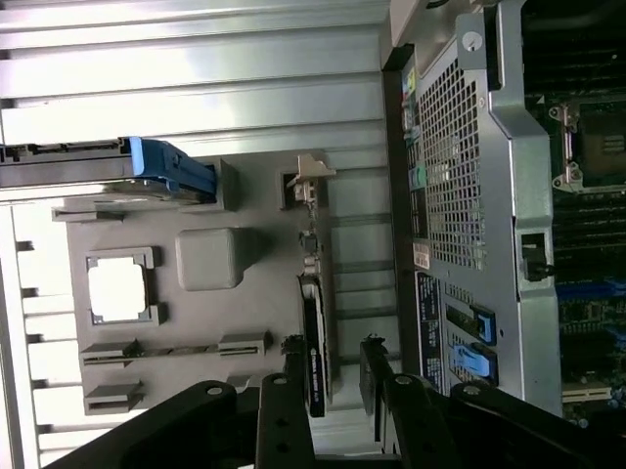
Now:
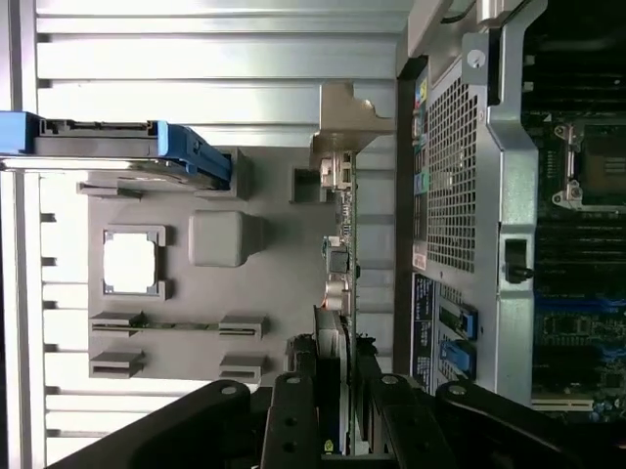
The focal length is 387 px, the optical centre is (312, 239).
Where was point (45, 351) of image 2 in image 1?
[33, 388]
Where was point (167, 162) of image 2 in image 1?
[145, 181]
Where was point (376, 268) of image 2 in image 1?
[375, 269]
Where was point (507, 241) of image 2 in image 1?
[523, 237]
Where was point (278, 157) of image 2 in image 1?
[264, 163]
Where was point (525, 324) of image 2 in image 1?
[551, 325]
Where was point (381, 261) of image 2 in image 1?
[380, 262]
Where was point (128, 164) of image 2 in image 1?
[102, 187]
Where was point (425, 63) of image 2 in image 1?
[411, 51]
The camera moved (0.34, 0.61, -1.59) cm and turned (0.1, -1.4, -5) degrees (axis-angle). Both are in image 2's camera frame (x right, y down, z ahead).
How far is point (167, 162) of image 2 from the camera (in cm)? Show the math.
In image 1: (145, 181)
Lens distortion: small
With the camera's turn undone = (145, 181) rotated by (-0.1, 1.4, 5) degrees = (162, 168)
Parallax in y = 168 - 162 = 6 px, too small to triangulate
Estimated depth ~ 19.4 cm
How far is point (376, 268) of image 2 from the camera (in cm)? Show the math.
In image 1: (375, 269)
Lens distortion: small
With the camera's turn undone = (375, 269) rotated by (-0.1, 1.4, 5) degrees = (382, 276)
Parallax in y = 276 - 268 = 8 px, too small to triangulate
Estimated depth ~ 34.1 cm
